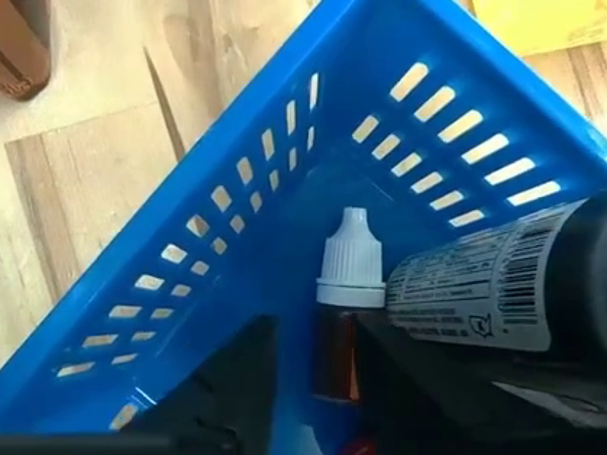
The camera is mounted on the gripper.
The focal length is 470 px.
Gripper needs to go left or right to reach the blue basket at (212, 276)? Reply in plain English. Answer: To bring the tool in line with the blue basket at (212, 276), nudge it left.
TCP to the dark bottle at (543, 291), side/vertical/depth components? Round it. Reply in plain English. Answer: The gripper-frame move from the fingertips to the dark bottle at (543, 291) is 3 cm to the right, 3 cm up and 4 cm back.
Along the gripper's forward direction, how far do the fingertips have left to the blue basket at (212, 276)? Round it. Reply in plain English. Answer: Counting only the direction the gripper points, the blue basket at (212, 276) is ahead of the jaw tips by 2 cm.
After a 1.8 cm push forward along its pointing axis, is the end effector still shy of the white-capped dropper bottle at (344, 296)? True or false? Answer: False.
